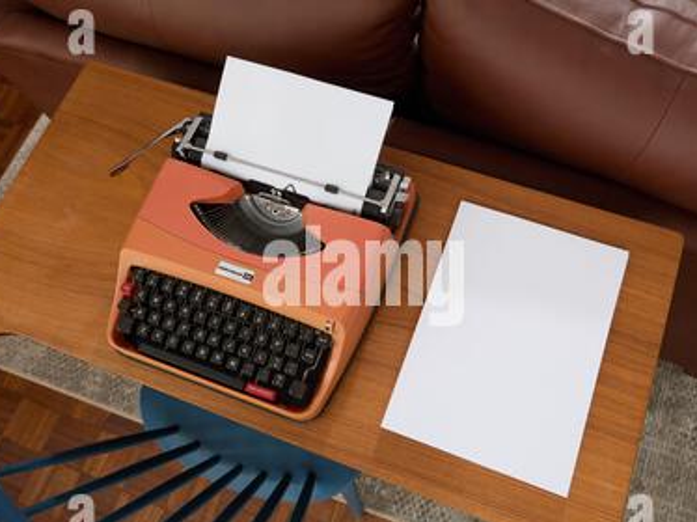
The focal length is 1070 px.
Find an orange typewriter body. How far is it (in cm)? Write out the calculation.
Position in the image: (205, 256)
Endpoints: (131, 230), (369, 312)
Size in pixels = √((369 − 131)² + (312 − 230)²) = 252 px
Actual size ≈ 27.8 cm
Distance from the camera = focal length × actual size / size in pixels = 1070 × 27.8 / 252 = 118.0 cm
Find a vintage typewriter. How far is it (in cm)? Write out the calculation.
Position in the image: (232, 271)
Endpoints: (120, 271), (381, 282)
Size in pixels = √((381 − 120)² + (282 − 271)²) = 261 px
Actual size ≈ 28.8 cm
Distance from the camera = focal length × actual size / size in pixels = 1070 × 28.8 / 261 = 118.1 cm
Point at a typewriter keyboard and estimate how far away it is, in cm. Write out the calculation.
Position in the image: (222, 338)
Endpoints: (122, 299), (319, 375)
Size in pixels = √((319 − 122)² + (375 − 299)²) = 211 px
Actual size ≈ 23.4 cm
Distance from the camera = focal length × actual size / size in pixels = 1070 × 23.4 / 211 = 118.7 cm
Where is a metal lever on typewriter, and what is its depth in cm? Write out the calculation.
Position in the image: (150, 146)
Endpoints: (110, 174), (191, 118)
Size in pixels = √((191 − 110)² + (174 − 118)²) = 98 px
Actual size ≈ 11.7 cm
Distance from the camera = focal length × actual size / size in pixels = 1070 × 11.7 / 98 = 127.7 cm
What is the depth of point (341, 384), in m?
1.168
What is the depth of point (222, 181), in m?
1.197
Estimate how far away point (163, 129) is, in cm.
128.7
